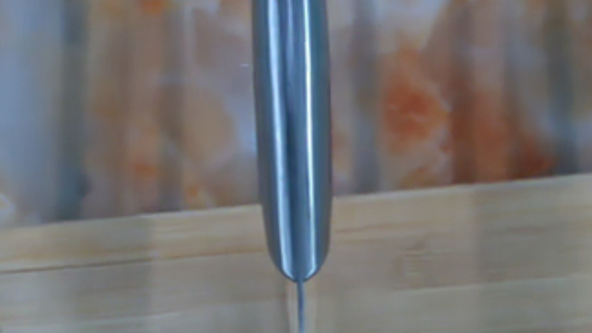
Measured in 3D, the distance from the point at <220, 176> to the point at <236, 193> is 10 millimeters.
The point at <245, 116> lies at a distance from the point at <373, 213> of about 71 millimeters.
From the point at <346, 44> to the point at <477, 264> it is 109 millimeters.
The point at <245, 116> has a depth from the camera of 345 millimeters.
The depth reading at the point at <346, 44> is 351 millimeters.
